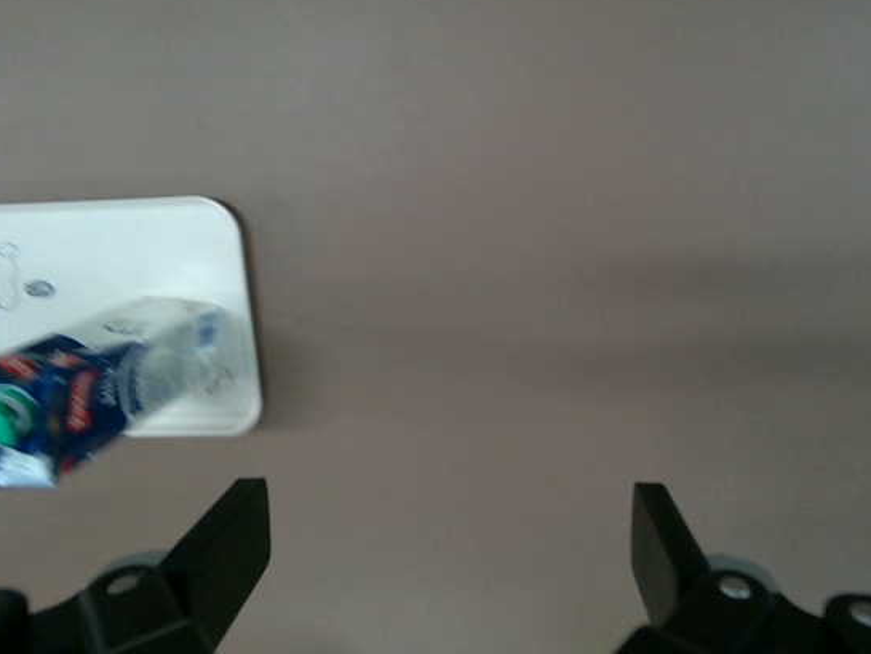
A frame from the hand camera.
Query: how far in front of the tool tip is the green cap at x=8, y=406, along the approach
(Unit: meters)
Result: 0.200
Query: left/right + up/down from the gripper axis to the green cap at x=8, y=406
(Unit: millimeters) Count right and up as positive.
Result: (-279, -43)
